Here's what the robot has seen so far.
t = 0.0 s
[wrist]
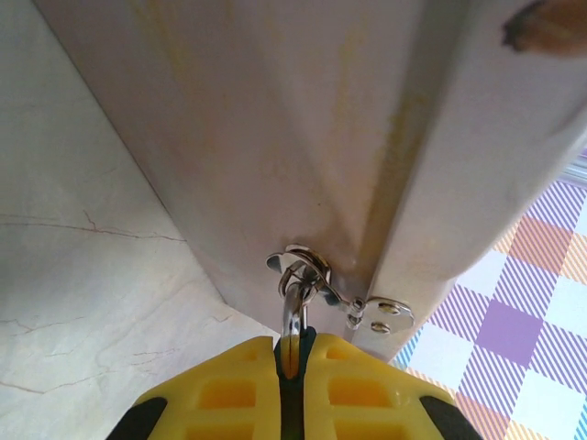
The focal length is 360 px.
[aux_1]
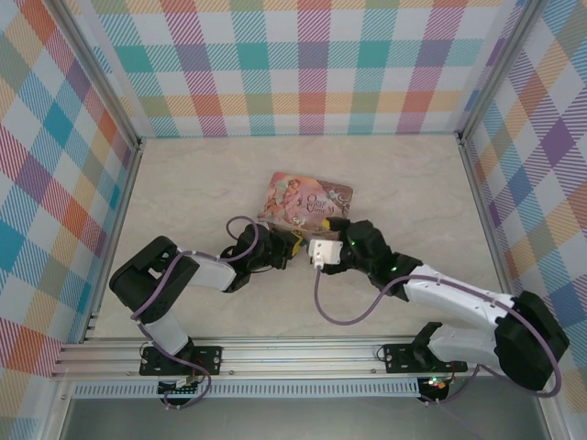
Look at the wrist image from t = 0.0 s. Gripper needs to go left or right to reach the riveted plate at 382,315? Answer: I'm going with right.
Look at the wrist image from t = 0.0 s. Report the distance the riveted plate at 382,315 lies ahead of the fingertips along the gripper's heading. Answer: 0.7 centimeters more.
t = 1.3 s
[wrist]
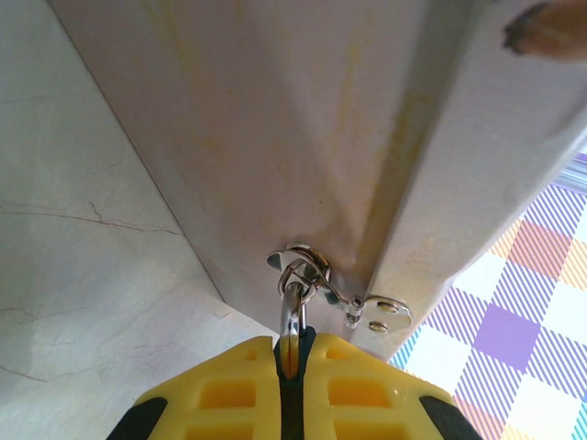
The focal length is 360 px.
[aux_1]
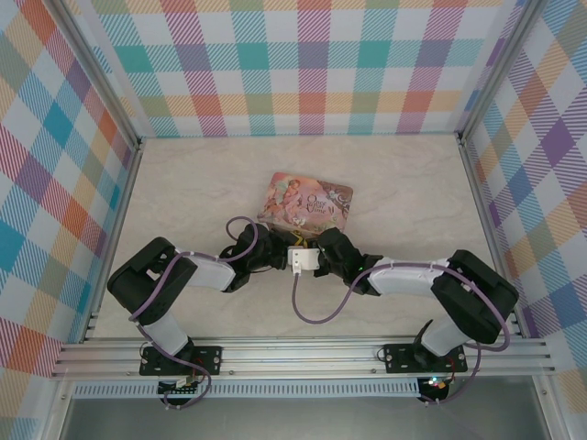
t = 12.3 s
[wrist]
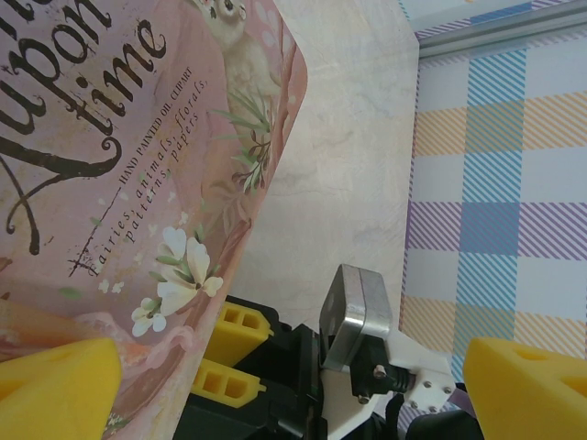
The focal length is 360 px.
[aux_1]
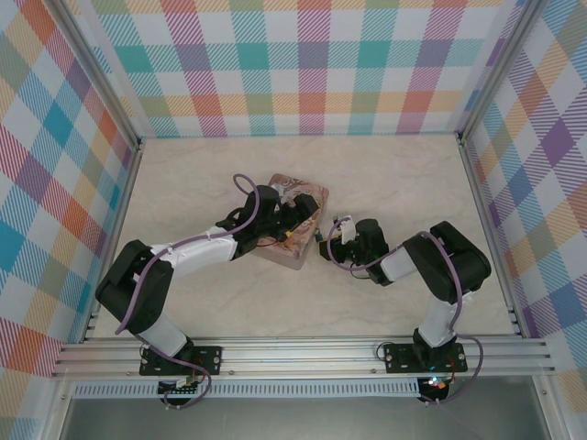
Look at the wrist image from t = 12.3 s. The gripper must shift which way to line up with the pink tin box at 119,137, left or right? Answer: Going by the photo, left.
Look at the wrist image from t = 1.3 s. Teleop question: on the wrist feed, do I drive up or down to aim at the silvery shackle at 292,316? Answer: It's up.
